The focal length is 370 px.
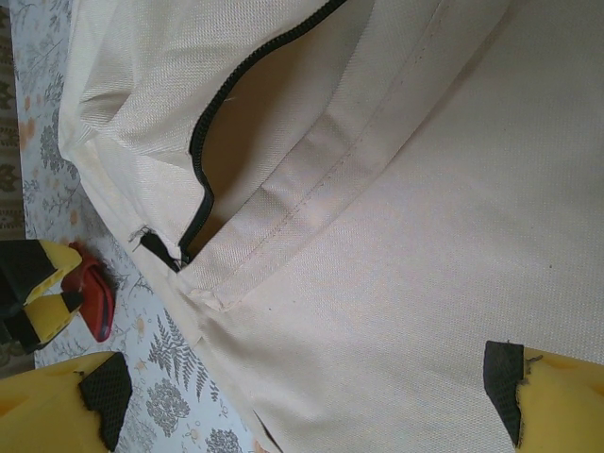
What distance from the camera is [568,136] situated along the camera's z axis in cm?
13.7

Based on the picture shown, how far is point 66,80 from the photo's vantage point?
0.866 feet

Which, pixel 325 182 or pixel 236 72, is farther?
pixel 325 182

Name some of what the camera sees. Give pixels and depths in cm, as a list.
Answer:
- red case [94,293]: 40.8 cm

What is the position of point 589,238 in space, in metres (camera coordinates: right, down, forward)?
(0.104, 0.004, 0.133)

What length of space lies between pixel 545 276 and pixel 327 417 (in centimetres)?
13.2

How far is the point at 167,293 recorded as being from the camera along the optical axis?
0.290 metres

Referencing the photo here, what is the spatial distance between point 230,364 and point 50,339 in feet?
0.993

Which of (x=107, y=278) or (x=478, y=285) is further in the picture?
(x=107, y=278)

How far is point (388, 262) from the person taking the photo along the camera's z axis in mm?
180

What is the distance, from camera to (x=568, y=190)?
0.452 feet

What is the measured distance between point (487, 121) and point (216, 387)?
286 mm

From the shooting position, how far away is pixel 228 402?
305 millimetres

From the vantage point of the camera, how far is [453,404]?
16.2 centimetres

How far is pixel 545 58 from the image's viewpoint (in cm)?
14.0

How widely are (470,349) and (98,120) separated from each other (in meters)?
0.196

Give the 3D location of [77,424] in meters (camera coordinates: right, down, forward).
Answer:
(-0.046, 0.040, 0.074)

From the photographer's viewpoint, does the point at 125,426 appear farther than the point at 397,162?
Yes
